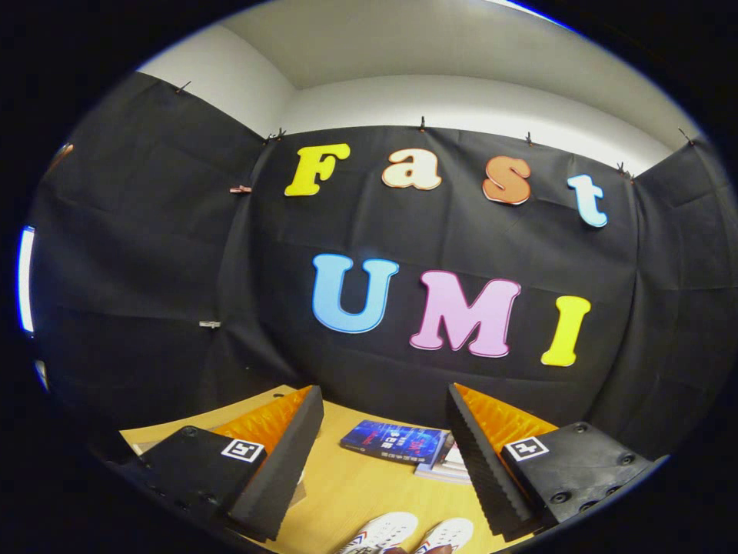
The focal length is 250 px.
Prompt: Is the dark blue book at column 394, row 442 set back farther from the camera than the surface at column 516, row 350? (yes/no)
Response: no

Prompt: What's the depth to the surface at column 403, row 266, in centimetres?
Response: 90.6 centimetres

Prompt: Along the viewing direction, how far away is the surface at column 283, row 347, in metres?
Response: 1.039 metres

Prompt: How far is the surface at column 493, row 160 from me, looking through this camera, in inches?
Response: 33.8 inches

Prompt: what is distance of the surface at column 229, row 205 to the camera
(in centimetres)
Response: 113.5 centimetres

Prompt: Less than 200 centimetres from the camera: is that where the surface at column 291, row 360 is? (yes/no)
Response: yes

